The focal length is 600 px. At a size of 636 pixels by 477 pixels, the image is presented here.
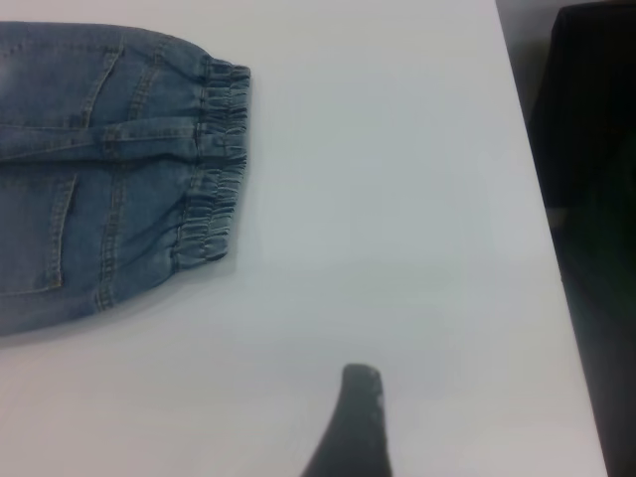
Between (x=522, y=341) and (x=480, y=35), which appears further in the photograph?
(x=480, y=35)

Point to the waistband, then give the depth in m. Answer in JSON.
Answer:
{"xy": [214, 160], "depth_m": 0.513}

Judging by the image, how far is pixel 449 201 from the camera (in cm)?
49.5

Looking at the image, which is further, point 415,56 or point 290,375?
point 415,56

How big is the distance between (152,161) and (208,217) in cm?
7.9

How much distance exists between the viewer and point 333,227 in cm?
48.2

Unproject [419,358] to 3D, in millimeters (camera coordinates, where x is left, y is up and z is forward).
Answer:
(-75, -80, 422)

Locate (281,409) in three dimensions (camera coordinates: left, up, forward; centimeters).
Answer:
(2.0, -11.1, 40.4)

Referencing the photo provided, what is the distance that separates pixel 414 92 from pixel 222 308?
27.3 cm

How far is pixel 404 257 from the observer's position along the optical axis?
466 mm

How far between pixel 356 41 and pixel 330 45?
0.086ft

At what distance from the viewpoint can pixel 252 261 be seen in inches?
18.37

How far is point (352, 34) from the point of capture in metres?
0.606

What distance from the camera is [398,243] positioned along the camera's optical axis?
473mm

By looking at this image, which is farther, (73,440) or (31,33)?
(31,33)

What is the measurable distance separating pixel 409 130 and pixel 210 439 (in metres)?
0.309

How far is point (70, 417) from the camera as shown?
404mm

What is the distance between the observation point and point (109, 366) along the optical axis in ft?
1.390
